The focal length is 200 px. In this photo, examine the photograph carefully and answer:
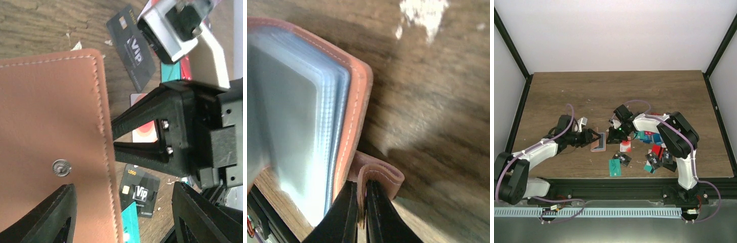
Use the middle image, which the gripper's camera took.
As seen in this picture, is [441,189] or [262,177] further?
[262,177]

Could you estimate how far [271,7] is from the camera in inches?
4.14

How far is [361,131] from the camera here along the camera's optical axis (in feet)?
0.305

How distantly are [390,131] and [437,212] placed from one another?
0.038 m

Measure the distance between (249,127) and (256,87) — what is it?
3.1 centimetres

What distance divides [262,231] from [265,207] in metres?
0.060

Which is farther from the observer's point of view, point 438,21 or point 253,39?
point 253,39

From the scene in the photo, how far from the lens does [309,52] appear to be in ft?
0.278

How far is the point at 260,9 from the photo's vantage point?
11.3cm

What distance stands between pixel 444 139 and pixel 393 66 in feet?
0.101

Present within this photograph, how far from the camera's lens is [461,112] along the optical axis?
6.2 centimetres

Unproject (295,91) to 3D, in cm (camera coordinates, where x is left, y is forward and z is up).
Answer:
(3.5, 9.3, 1.5)

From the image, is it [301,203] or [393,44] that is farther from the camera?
[301,203]

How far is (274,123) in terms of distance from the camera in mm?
121

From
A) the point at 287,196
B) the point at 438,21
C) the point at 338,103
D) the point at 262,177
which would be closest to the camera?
the point at 438,21

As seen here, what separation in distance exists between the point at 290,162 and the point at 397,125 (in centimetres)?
8.5

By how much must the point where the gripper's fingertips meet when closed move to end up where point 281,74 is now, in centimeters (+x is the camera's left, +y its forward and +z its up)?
(4.0, 0.0, 5.8)

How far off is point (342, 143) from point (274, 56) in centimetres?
5.4

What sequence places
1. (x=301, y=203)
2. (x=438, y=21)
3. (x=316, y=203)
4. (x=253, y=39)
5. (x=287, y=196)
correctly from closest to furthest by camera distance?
(x=438, y=21)
(x=253, y=39)
(x=316, y=203)
(x=301, y=203)
(x=287, y=196)

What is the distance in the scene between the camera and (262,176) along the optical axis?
235 millimetres

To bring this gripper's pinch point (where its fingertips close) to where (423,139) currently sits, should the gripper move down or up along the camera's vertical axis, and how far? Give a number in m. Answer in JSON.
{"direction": "up", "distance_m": 0.028}

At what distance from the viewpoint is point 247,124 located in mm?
129

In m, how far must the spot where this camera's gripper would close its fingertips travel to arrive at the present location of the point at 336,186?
0.015

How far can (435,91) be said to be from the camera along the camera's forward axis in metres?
0.065

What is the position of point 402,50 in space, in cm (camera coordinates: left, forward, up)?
(-1.1, 6.7, 2.4)

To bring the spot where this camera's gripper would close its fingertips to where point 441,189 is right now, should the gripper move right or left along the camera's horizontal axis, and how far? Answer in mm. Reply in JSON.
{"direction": "right", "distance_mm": 31}

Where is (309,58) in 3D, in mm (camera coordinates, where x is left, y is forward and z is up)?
(25, 83, 27)
